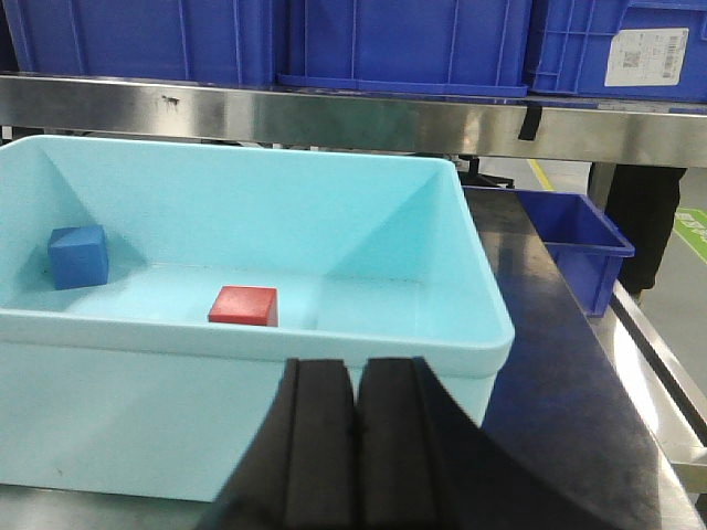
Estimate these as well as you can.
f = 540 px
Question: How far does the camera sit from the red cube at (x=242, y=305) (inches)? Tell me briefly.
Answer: About 12 in from the camera.

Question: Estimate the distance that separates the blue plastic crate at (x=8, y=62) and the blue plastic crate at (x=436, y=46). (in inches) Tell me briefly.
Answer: Just about 23 in.

